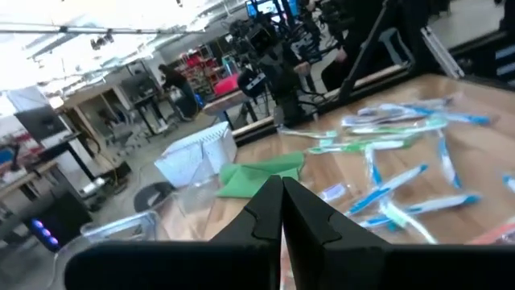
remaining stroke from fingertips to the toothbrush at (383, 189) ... 22.1 centimetres
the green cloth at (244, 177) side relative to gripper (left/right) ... Left
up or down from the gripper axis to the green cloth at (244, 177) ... Down
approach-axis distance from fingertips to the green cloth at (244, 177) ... 37.1 centimetres
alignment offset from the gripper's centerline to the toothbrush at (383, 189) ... Right by 16.0 centimetres, then down by 12.2 centimetres
